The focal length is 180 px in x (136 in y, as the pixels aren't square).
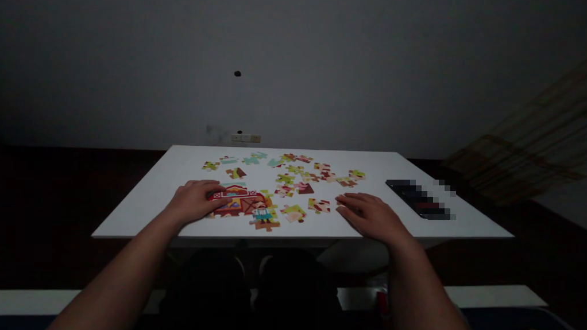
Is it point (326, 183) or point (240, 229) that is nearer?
point (240, 229)

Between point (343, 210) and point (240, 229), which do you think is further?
point (343, 210)

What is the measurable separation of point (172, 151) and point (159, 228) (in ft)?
1.350

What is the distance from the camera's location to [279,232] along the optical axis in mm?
362

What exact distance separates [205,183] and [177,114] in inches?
43.93

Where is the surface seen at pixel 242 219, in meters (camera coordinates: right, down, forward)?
(-0.114, 0.159, 0.370)

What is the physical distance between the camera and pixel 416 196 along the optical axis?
1.766ft

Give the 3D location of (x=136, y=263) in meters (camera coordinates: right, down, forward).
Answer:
(-0.250, 0.209, 0.233)

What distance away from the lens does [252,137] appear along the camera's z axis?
152.3cm

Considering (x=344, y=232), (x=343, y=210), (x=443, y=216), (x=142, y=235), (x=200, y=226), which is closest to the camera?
(x=142, y=235)

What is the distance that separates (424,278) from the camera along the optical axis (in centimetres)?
32.6

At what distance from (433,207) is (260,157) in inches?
19.90

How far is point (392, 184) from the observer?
583mm

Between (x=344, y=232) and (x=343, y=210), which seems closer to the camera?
(x=344, y=232)

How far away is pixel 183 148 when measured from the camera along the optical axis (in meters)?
0.594

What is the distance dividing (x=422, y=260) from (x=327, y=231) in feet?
0.525

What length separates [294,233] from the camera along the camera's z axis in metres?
0.369

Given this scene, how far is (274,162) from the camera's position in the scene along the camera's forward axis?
59.9cm

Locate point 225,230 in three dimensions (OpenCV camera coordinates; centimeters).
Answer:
(-14.0, 17.8, 33.6)

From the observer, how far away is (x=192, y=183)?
0.385m

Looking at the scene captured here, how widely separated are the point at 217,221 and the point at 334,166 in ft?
1.430

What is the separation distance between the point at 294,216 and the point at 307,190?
0.116 m

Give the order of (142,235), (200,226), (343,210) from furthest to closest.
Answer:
(343,210) > (200,226) > (142,235)
